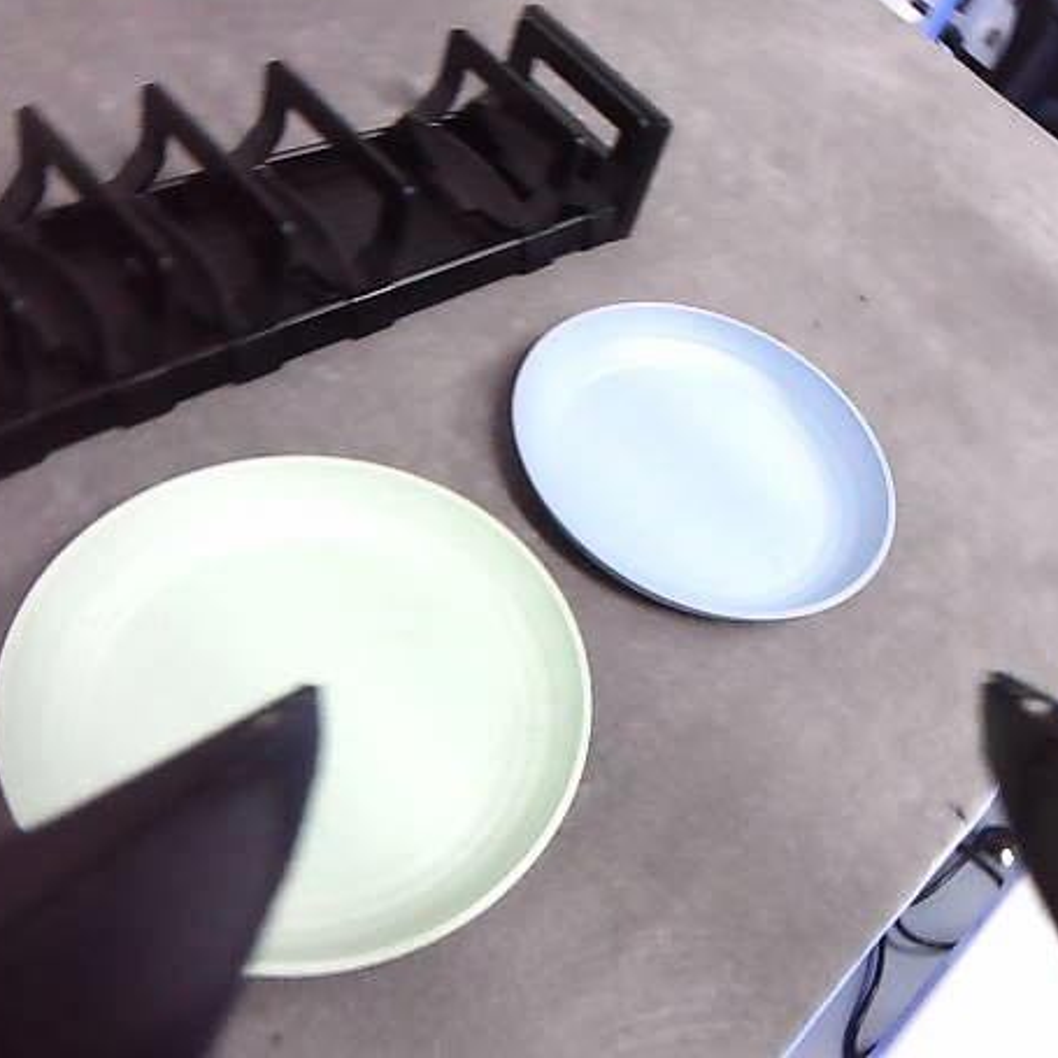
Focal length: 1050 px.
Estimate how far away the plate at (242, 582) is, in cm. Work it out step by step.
True size ≈ 19.8 cm
Opposite edges: (65, 549), (538, 850)
Size in the image = √((538 − 65)² + (850 − 549)²) = 561 px
Depth = focal length × true size ÷ size in the image = 1050 × 19.8 ÷ 561 = 37.1 cm
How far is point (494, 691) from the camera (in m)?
0.42
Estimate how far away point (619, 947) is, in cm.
37.9
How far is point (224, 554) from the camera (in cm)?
41.2
